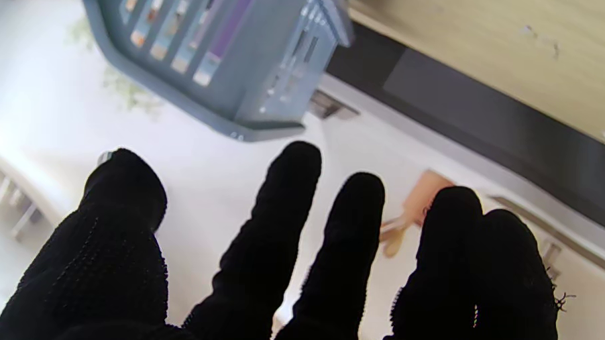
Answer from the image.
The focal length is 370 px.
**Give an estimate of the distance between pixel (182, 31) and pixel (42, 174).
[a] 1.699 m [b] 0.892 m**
[b]

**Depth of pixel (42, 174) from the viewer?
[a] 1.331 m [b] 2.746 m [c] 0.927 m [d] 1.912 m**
[c]

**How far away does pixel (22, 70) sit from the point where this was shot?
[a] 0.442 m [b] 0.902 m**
[b]

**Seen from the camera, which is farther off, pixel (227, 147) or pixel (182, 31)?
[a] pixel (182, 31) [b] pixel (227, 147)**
[b]

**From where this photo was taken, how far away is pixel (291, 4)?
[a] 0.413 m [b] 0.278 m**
[b]

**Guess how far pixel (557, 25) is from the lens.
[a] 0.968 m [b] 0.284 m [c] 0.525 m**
[b]

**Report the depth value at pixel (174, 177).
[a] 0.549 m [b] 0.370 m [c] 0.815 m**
[c]

